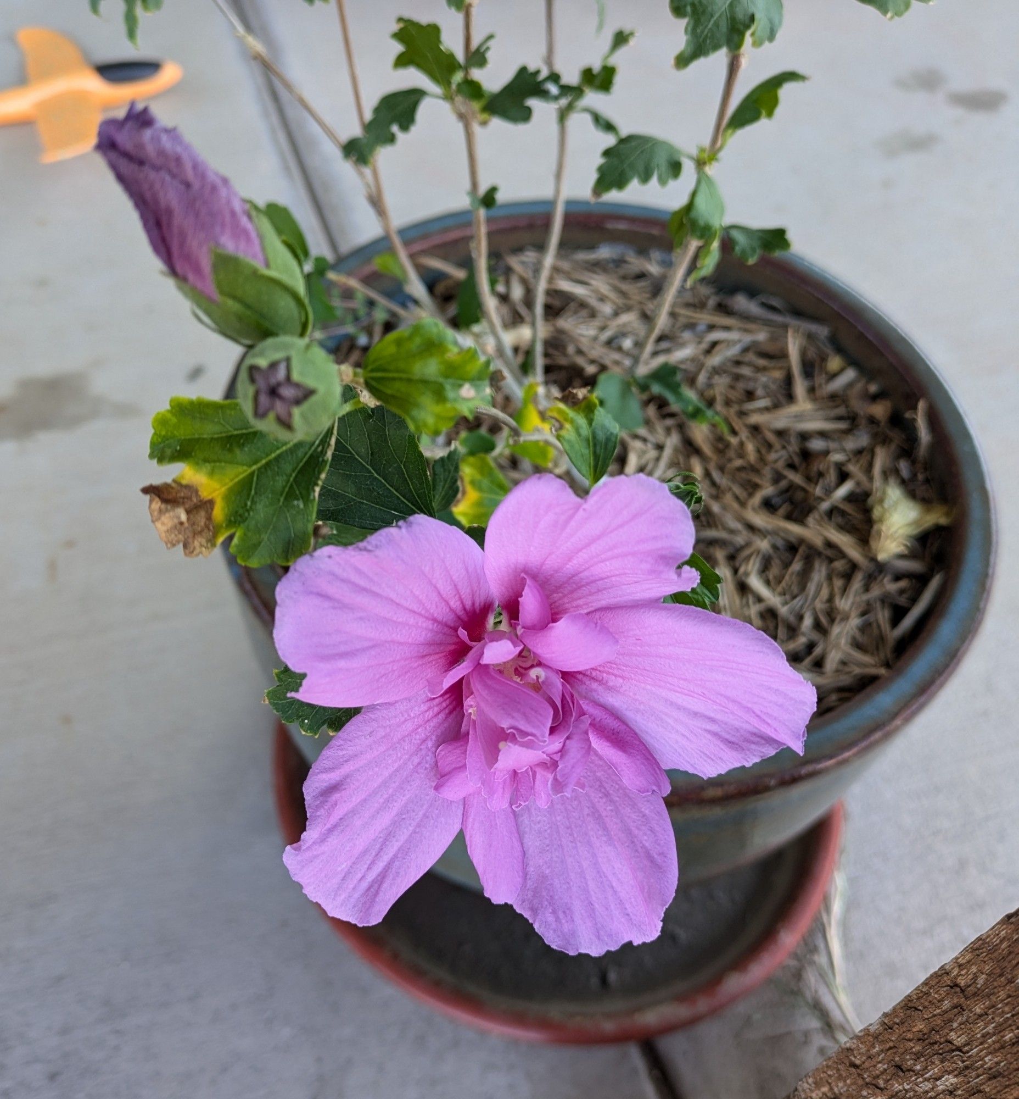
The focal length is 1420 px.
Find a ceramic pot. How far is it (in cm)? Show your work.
Pixel: (886, 702)
Endpoints: (600, 202), (858, 773)
Apparent span = sqrt((858 - 600)**2 + (773 - 202)**2) = 627 px
Physical span ~ 19.7 cm
Depth = focal length * physical span / apparent span = 1420 * 19.7 / 627 = 44.6 cm
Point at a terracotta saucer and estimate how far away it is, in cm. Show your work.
Pixel: (585, 989)
Endpoints: (335, 927), (791, 945)
Apparent span = sqrt((791 - 335)**2 + (945 - 927)**2) = 456 px
Physical span ~ 17.8 cm
Depth = focal length * physical span / apparent span = 1420 * 17.8 / 456 = 55.4 cm
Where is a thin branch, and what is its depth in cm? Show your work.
Pixel: (690, 245)
Endpoints: (636, 372), (741, 51)
Apparent span = sqrt((741 - 636)**2 + (372 - 51)**2) = 338 px
Physical span ~ 10.8 cm
Depth = focal length * physical span / apparent span = 1420 * 10.8 / 338 = 45.4 cm
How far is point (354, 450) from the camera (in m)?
0.347
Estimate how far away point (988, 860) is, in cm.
59.5
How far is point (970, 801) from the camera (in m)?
0.614
